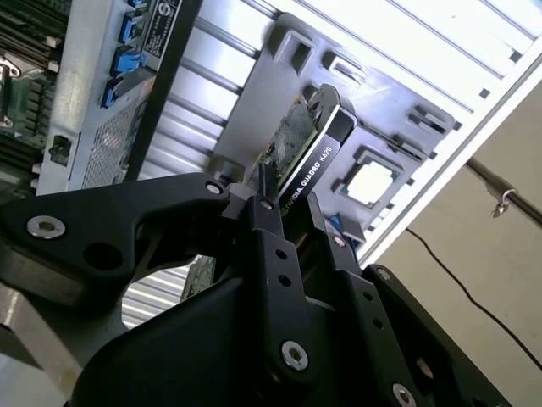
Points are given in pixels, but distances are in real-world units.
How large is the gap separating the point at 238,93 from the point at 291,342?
0.317 metres

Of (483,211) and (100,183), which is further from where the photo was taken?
(483,211)

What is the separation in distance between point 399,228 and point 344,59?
9.34 inches

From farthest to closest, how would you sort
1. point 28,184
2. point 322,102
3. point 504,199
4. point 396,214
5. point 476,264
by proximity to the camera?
point 476,264 > point 504,199 > point 396,214 > point 28,184 > point 322,102

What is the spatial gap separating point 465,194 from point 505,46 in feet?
4.045

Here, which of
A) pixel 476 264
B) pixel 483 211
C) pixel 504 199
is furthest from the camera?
pixel 476 264

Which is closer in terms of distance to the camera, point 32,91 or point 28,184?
point 32,91

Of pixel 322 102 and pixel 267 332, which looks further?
pixel 322 102

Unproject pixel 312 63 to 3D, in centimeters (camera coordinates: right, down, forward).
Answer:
(4.2, -13.6, 32.6)

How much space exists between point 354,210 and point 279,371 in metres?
0.375

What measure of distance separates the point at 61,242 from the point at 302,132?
0.102m

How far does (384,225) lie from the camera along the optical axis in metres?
0.438

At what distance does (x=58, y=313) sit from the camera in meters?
0.063

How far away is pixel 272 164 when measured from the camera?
15.4 cm

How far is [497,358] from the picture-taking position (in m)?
2.015

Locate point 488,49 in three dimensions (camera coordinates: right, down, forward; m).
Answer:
(0.215, -0.151, 0.327)

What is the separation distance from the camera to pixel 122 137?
0.295 metres

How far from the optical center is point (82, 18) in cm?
15.9

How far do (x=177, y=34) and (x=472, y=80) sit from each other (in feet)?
0.975

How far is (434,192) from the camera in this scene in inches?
16.20

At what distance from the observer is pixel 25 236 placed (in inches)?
2.41

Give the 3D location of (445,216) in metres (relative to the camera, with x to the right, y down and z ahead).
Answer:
(0.765, 0.061, 1.457)

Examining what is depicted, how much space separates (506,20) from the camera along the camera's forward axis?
0.314 metres
